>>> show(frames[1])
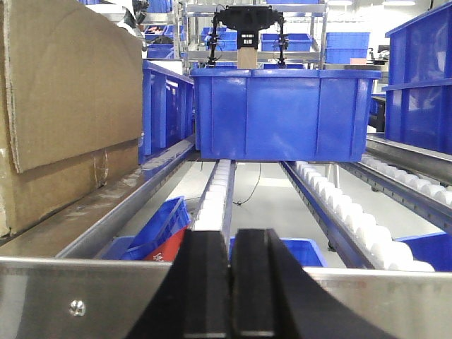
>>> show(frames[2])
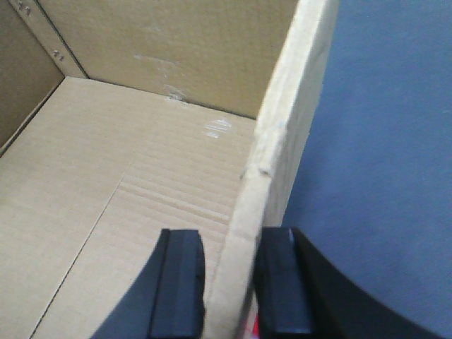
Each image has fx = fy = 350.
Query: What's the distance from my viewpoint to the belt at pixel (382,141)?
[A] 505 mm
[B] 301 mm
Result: A
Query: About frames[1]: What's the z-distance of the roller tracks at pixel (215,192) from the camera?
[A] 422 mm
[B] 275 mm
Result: A
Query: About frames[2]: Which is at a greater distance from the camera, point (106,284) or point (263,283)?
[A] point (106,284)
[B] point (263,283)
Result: A
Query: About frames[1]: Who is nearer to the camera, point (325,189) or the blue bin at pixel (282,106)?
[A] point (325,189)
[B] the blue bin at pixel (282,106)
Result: A
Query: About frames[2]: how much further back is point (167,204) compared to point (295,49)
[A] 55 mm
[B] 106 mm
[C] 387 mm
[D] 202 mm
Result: D
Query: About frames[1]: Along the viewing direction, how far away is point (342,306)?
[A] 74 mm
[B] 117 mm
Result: A
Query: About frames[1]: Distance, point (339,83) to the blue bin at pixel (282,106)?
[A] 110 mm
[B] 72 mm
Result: A
